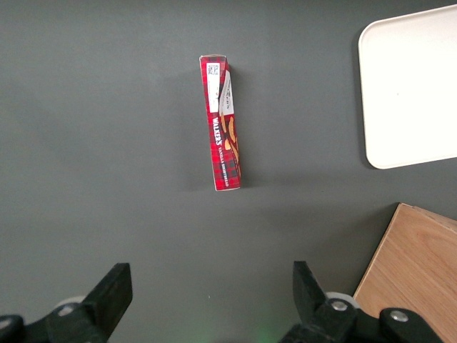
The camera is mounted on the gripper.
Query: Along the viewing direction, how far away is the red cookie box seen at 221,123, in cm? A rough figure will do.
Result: 44cm, roughly.
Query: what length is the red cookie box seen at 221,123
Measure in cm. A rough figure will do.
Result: About 22cm.
